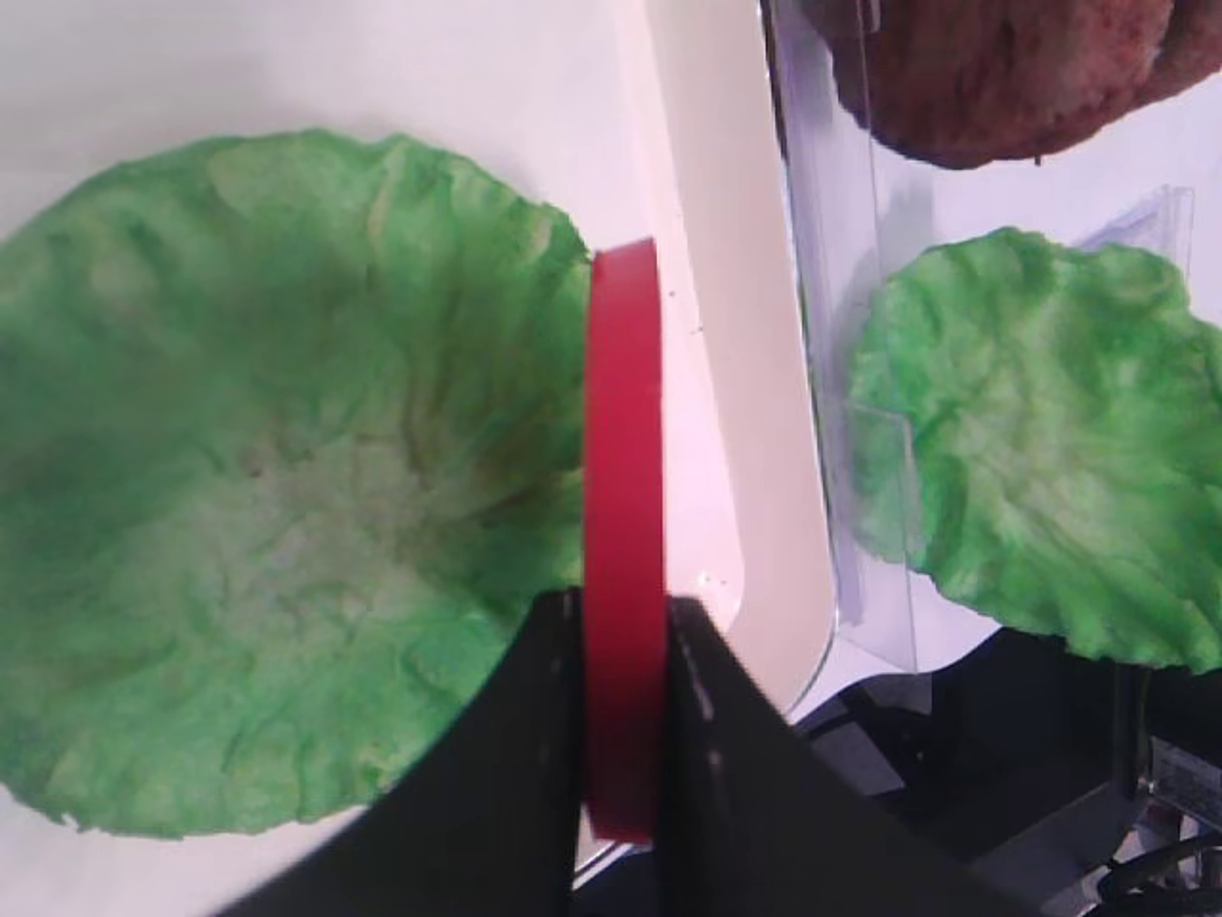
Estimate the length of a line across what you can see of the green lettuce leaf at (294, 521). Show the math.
Real size ≈ 11.8 cm
Opposite edges: (294, 134), (294, 818)
Apparent size = 818 − 134 = 684 px
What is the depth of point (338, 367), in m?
0.151
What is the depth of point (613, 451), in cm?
9.5
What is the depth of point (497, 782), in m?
0.076
